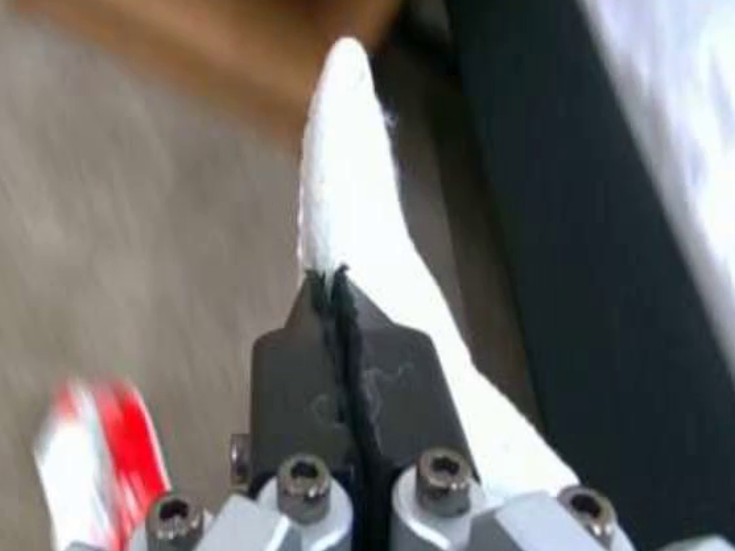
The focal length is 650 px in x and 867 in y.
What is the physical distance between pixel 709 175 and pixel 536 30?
0.288 metres

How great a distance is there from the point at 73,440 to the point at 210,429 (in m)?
0.142

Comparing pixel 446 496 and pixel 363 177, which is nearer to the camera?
pixel 446 496

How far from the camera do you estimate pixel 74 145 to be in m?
0.694

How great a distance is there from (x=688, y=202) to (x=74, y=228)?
0.595 metres

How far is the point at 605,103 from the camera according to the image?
0.730m

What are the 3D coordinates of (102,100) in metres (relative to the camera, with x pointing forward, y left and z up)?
(0.740, 0.316, 0.157)

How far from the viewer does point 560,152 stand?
783 mm

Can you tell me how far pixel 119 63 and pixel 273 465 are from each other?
75.3 centimetres

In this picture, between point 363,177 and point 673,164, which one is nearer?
point 363,177

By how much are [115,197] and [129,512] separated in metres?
0.296

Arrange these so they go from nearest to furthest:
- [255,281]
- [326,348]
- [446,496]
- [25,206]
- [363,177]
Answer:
[446,496] < [326,348] < [363,177] < [25,206] < [255,281]

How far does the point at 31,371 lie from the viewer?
0.545 metres

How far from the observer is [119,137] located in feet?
2.414

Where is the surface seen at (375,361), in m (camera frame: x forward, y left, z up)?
(0.116, -0.001, -0.012)

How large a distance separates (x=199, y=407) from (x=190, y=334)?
0.068m

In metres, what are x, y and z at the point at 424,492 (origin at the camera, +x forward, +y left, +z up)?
(0.092, -0.008, -0.023)

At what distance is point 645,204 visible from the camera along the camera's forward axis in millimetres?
671

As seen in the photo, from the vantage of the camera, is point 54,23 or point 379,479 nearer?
point 379,479

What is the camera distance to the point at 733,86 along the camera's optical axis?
62.7 centimetres

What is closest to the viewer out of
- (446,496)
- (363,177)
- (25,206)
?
(446,496)

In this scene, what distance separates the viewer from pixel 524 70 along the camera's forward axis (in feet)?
2.786

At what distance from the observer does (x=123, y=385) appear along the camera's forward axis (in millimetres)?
593
